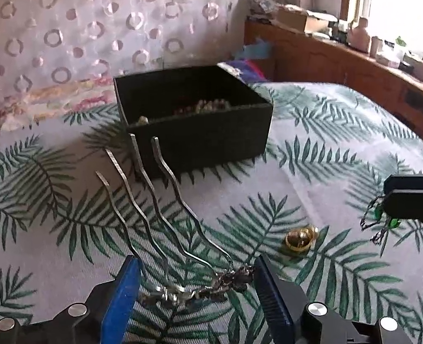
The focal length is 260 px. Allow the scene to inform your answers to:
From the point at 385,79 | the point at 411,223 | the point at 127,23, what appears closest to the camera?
the point at 411,223

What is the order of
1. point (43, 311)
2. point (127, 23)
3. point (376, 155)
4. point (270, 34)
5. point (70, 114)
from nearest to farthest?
point (43, 311)
point (376, 155)
point (70, 114)
point (127, 23)
point (270, 34)

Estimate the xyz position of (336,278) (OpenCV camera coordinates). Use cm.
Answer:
(8.8, 7.1, 15.1)

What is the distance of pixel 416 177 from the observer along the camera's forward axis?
0.396ft

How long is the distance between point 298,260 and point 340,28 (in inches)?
78.65

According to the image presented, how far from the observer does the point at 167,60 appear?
2.000 meters

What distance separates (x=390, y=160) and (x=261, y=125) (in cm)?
19.0

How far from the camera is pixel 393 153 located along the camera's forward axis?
0.936 ft

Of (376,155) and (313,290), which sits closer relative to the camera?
(313,290)

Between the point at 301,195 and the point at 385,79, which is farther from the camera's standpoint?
the point at 385,79

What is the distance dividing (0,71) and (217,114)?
2.148m

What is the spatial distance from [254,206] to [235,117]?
74mm

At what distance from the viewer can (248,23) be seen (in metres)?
2.001

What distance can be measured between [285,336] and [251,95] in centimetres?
21.9

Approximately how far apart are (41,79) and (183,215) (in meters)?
2.078

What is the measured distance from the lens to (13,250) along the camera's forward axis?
0.150 metres

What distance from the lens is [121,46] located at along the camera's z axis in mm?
1768

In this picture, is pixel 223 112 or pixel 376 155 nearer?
pixel 223 112

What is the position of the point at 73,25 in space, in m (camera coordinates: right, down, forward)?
(-1.009, -1.131, 1.487)

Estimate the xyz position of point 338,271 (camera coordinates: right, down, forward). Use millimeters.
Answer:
(91, 68, 156)

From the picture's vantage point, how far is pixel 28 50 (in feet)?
4.635

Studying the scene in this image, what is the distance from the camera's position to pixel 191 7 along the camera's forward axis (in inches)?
69.82

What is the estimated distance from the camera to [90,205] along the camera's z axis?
192 millimetres
